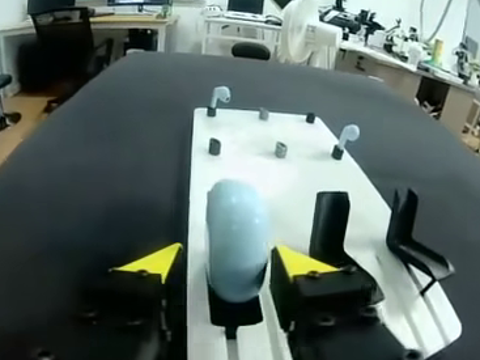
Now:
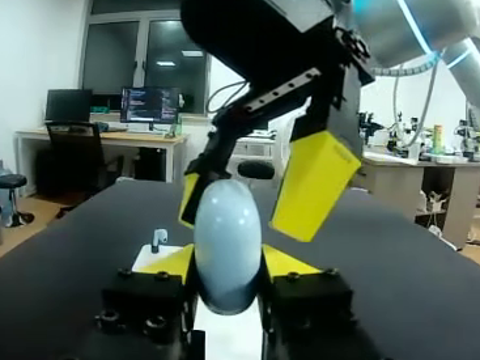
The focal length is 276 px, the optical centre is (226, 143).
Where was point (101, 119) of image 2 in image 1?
[87, 5]
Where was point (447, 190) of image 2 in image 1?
[440, 105]
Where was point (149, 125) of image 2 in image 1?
[139, 6]
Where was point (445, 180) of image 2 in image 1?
[439, 94]
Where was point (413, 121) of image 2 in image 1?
[412, 30]
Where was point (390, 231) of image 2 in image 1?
[419, 120]
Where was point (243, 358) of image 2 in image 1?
[362, 227]
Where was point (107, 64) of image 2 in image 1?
out of view
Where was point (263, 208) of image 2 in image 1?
[295, 81]
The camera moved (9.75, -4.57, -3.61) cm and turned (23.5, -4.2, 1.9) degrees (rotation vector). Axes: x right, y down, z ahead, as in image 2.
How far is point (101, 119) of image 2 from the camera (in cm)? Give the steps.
Match in image 1: (87, 5)
Lens distortion: too large to triangulate
Depth by eye ≈ 263.7 cm
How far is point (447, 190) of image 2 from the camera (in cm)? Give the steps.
Match in image 1: (440, 105)
Lens distortion: too large to triangulate
Depth by eye ≈ 140.2 cm
